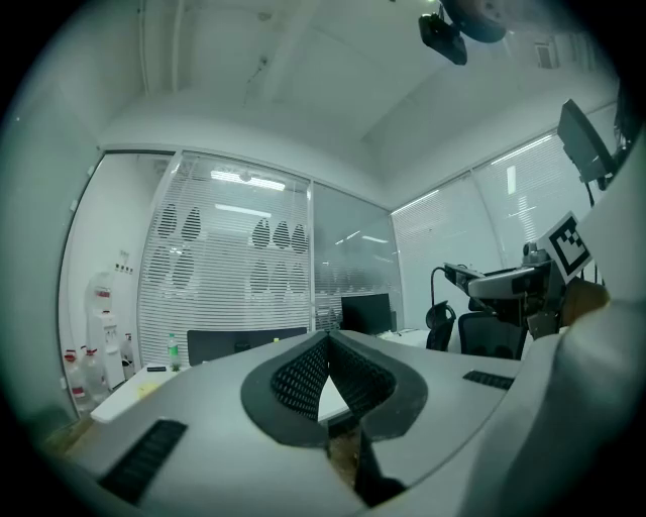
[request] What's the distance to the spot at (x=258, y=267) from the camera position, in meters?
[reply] 1.063
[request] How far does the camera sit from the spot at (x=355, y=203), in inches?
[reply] 66.9
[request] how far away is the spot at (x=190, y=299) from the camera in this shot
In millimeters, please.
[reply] 771
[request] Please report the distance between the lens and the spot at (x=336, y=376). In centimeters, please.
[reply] 9.3
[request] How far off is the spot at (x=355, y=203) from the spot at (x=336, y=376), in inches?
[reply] 70.8
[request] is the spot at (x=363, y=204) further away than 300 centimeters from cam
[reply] Nope
